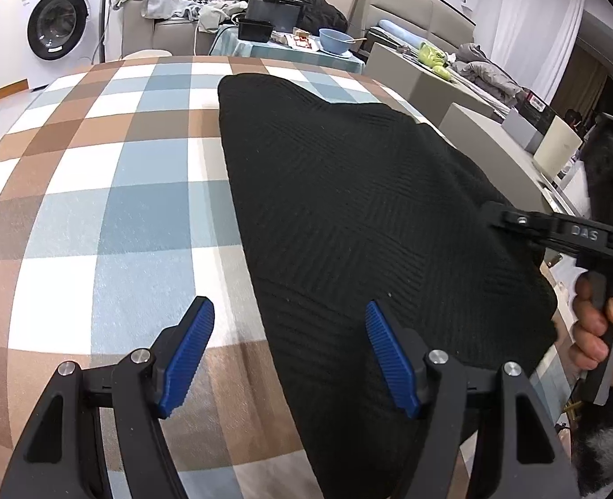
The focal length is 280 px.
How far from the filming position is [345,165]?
0.717 ft

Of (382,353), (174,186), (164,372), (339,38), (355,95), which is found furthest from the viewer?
(339,38)

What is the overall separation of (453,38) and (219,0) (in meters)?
3.355

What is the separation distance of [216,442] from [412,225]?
7.52 inches

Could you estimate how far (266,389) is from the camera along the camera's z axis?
0.130 m

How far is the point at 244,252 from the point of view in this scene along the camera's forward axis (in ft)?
0.532

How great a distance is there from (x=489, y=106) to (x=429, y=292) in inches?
42.70

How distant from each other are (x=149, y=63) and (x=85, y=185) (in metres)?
0.332

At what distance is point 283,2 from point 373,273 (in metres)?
1.353

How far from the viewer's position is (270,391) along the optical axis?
0.428 feet

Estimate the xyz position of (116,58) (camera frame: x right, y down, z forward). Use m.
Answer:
(-1.155, -1.160, 1.070)

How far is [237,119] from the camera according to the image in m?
0.229

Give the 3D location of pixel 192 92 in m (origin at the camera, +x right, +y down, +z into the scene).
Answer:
(-0.147, -0.203, 0.292)

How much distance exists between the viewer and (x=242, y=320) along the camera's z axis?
149mm

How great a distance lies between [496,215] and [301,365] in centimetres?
20.3

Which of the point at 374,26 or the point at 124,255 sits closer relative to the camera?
the point at 124,255

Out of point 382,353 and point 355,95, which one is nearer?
point 382,353

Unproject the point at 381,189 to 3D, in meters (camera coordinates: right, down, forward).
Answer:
(0.061, -0.048, 0.213)

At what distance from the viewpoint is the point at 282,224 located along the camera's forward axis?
16.8 centimetres

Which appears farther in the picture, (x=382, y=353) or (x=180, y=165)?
(x=180, y=165)

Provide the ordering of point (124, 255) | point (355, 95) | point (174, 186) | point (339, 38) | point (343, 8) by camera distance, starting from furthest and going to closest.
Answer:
point (343, 8) → point (339, 38) → point (355, 95) → point (174, 186) → point (124, 255)

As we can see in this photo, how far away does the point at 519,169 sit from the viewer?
365 millimetres

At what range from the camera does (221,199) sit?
0.646 feet
